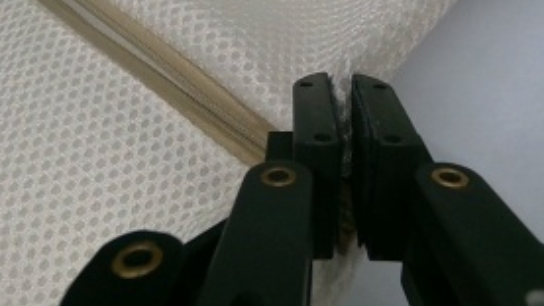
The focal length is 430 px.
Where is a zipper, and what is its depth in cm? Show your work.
Location: (112, 36)
Opposite edges: (102, 49), (128, 16)
Apparent size = sqrt((128 - 102)**2 + (49 - 16)**2) = 42 px
Real size ~ 1.3 cm
Distance = focal length * real size / apparent size = 430 * 1.3 / 42 = 13.3 cm
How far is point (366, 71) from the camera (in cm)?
12.2
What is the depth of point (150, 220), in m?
0.100
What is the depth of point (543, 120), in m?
0.146
